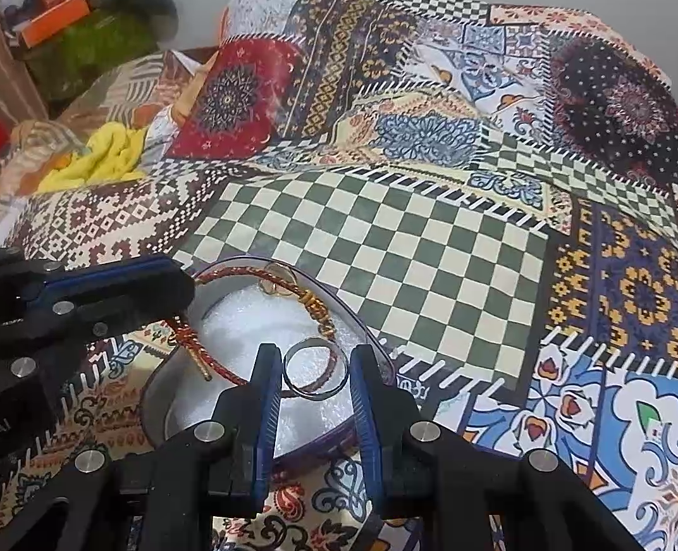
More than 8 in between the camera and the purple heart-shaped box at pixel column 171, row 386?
Nope
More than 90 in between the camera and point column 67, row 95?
Nope
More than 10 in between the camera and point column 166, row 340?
Nope
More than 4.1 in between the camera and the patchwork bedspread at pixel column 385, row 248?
Yep
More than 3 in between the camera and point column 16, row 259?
Yep
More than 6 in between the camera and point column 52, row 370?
Nope
